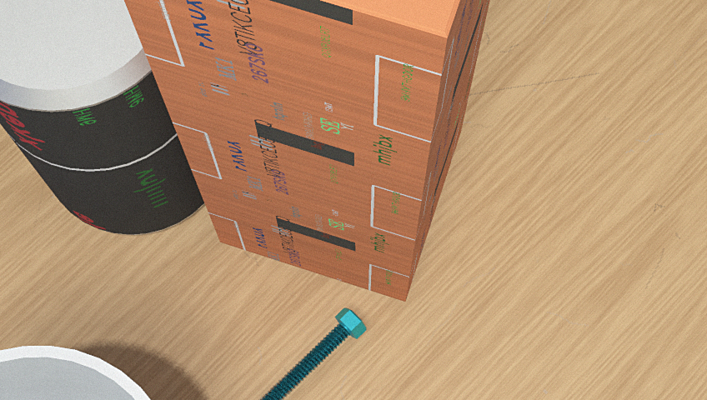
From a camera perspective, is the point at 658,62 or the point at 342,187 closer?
the point at 342,187

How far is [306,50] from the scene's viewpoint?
0.797 ft

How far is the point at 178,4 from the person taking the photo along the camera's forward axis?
0.24m

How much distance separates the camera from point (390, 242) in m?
0.35

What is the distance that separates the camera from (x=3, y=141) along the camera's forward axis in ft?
1.43

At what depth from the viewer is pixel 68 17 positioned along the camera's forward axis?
0.31m

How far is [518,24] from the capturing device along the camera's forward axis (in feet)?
1.47

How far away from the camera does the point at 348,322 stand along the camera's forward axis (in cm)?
40.4

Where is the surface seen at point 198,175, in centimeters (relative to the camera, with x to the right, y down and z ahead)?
(-4.5, -0.7, 35.2)

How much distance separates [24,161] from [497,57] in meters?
0.17

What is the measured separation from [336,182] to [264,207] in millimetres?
50

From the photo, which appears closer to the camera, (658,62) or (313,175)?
(313,175)

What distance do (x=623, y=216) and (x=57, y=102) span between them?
0.21 metres

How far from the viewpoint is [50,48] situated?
1.023ft

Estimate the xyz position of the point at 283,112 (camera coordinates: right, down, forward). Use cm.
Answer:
(-1.6, -2.0, 28.0)

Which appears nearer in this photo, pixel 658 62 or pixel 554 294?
pixel 554 294

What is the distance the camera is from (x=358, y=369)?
408mm

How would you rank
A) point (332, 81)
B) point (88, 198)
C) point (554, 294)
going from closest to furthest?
point (332, 81), point (88, 198), point (554, 294)

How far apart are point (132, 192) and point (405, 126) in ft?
0.46

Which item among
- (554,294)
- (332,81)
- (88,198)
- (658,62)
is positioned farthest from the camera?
(658,62)

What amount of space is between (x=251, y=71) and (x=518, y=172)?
0.611 feet

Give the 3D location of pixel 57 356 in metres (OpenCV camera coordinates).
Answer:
(-0.076, 0.040, 0.313)

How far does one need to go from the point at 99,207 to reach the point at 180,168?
32mm
